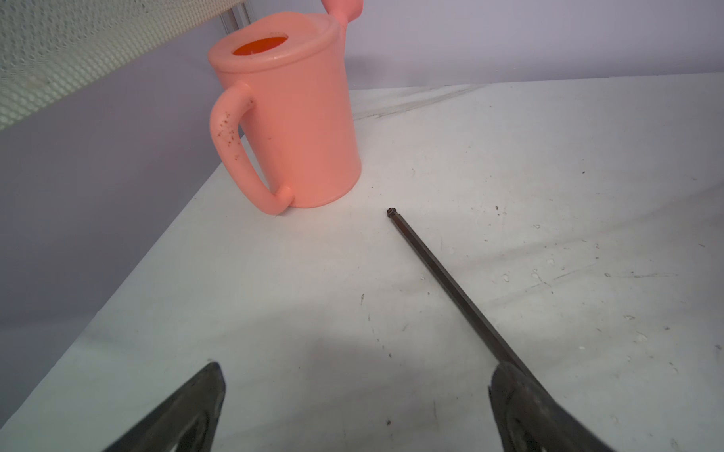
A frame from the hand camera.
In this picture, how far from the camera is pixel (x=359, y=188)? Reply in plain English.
It's 253mm away.
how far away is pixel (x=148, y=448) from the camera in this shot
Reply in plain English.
Maybe 62mm.
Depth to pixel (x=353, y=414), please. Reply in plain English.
Pixel (x=353, y=414) sits about 140mm away.
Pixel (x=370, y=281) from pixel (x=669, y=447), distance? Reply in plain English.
The distance is about 157mm.
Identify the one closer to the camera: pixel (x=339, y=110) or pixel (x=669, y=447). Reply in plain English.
Pixel (x=669, y=447) is closest.
